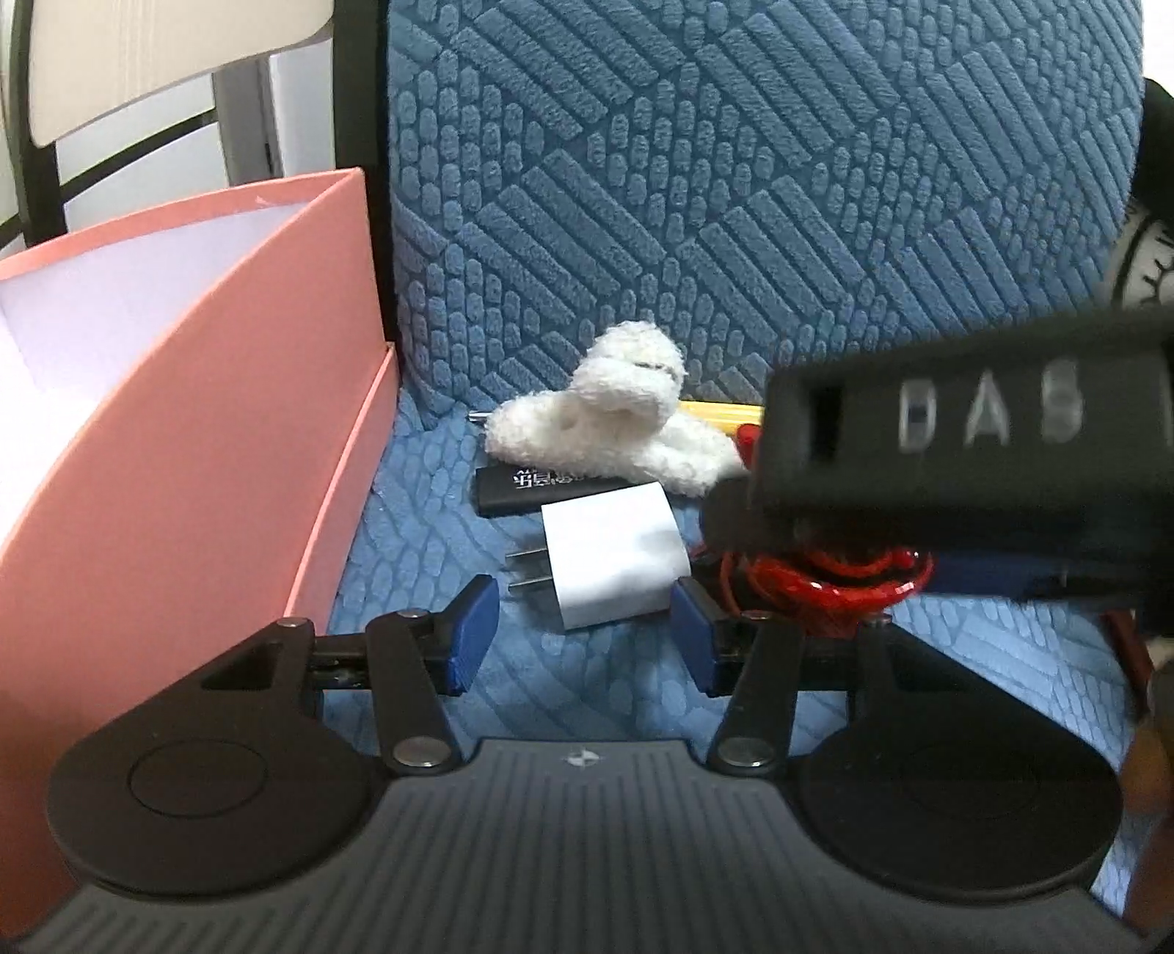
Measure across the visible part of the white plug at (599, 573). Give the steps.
Physical size ≈ 4.2 cm
Endpoints: (584, 497), (609, 621)
Apparent size = √((609 − 584)² + (621 − 497)²) = 126 px
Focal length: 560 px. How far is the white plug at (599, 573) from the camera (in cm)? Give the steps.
Distance from the camera = focal length × physical size / apparent size = 560 × 4.2 / 126 = 18.7 cm
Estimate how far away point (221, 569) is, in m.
0.112
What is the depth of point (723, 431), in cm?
24.4
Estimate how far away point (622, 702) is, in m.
0.163
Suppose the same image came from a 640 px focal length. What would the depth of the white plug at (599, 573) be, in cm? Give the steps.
Distance from the camera = focal length × physical size / apparent size = 640 × 4.2 / 126 = 21.3 cm
